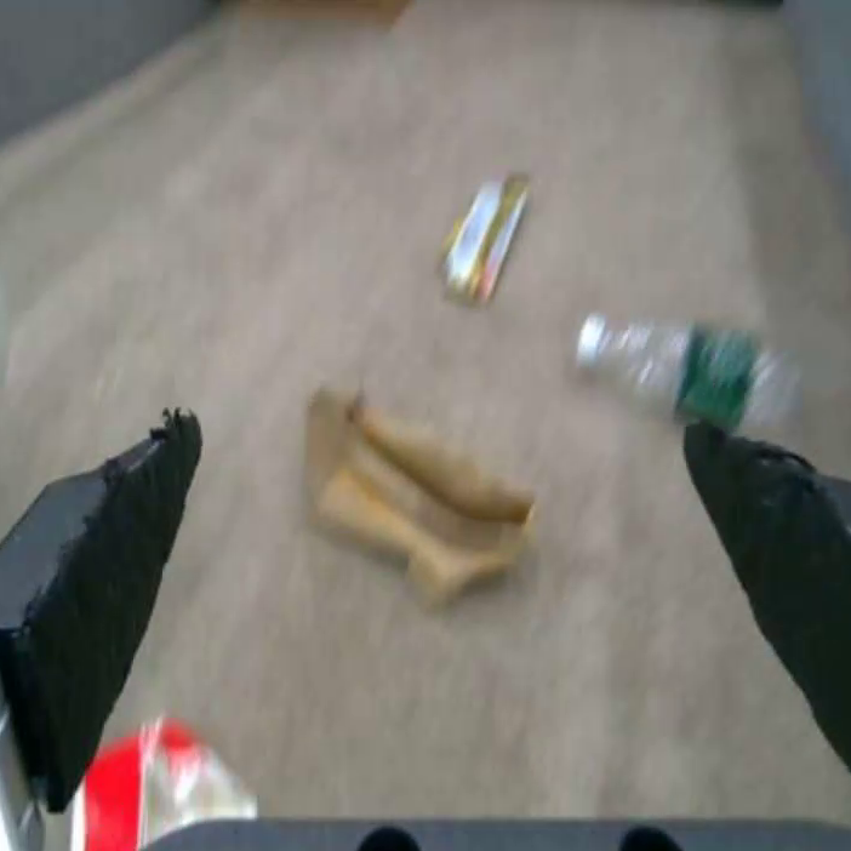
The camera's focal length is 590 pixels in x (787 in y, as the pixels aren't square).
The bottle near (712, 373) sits 20 in from the camera.
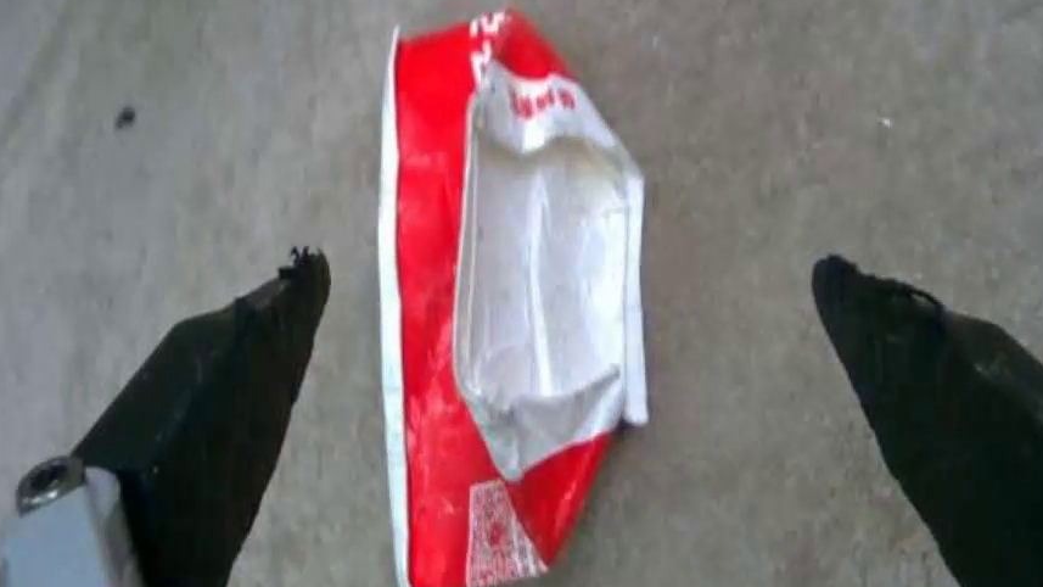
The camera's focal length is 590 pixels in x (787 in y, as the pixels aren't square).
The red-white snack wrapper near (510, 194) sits 7 in from the camera.
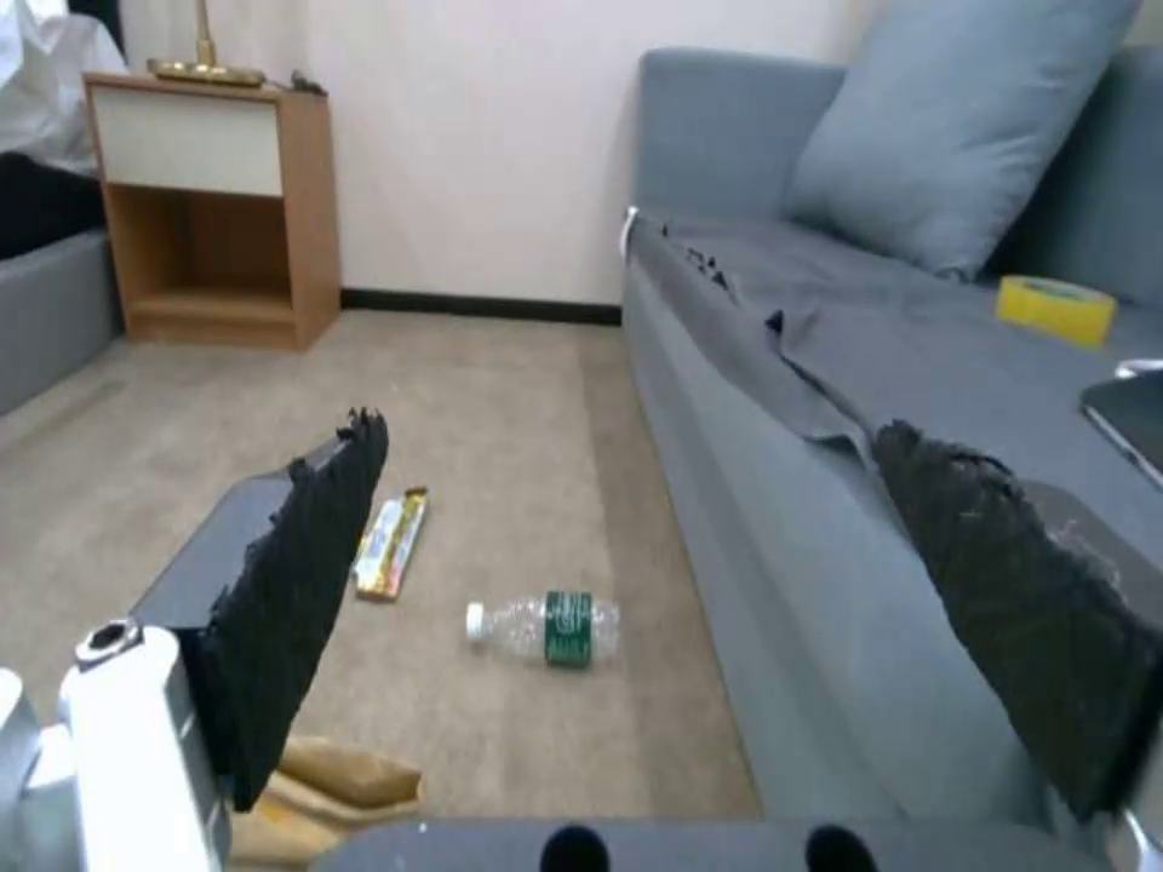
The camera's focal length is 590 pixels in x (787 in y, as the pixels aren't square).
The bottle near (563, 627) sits 27 in from the camera.
